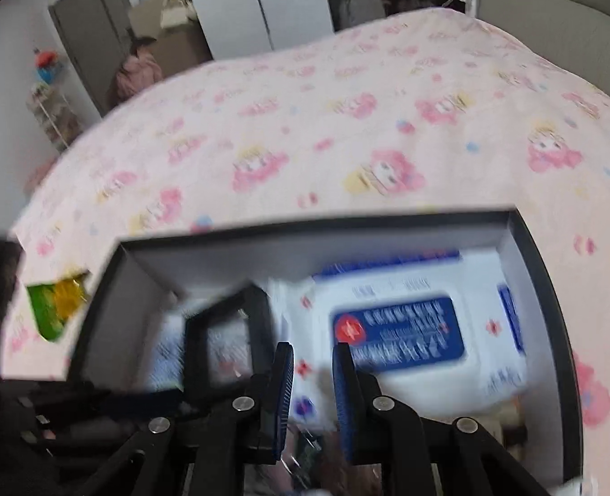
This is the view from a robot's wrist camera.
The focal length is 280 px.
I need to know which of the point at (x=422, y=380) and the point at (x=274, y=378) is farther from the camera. The point at (x=422, y=380)
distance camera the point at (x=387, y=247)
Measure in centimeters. 17 centimeters
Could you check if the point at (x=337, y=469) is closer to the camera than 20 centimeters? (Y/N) Y
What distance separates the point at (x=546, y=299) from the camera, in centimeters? 10 centimeters
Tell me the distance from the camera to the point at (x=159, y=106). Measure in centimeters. 72 centimeters
